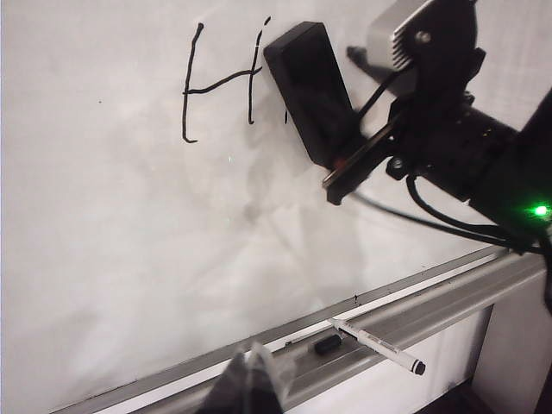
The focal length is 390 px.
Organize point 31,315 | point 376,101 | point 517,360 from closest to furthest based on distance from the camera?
point 31,315 < point 376,101 < point 517,360

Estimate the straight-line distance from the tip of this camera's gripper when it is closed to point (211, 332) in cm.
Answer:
33.8

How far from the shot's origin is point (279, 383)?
0.434 metres

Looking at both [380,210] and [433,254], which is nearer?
[380,210]

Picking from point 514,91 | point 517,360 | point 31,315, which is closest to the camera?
point 31,315

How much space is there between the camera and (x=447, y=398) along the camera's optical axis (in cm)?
151.5

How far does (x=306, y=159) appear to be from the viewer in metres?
0.397

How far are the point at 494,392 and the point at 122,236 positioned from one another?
153.6 cm

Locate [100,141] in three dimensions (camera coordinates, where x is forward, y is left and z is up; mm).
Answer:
(291, 135, 50)

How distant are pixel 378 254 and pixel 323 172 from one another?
0.164 metres

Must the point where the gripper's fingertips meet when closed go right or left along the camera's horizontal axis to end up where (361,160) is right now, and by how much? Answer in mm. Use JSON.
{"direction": "right", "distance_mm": 64}

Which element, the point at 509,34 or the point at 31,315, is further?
the point at 509,34

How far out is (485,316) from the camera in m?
1.436

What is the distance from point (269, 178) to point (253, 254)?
8.1cm

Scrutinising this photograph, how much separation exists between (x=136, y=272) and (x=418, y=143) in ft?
0.834

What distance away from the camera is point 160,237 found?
1.128ft

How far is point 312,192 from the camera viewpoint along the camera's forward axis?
417 mm

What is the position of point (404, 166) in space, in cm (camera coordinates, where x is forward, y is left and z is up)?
(28.8, -8.9, 3.0)

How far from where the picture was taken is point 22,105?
25.8 cm

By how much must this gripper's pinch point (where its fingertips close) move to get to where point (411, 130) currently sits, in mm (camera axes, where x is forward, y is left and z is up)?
(173, -97, 91)

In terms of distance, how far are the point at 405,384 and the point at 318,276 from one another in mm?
1066

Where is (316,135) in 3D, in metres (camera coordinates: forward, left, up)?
(0.340, -0.028, 0.063)

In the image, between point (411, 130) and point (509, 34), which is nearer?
point (411, 130)

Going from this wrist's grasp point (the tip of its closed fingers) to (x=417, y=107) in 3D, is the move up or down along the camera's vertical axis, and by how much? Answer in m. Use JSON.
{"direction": "up", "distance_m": 0.104}

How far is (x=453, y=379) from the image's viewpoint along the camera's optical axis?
150.7 centimetres

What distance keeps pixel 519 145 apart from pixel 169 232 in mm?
272

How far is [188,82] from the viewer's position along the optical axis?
1.011 ft
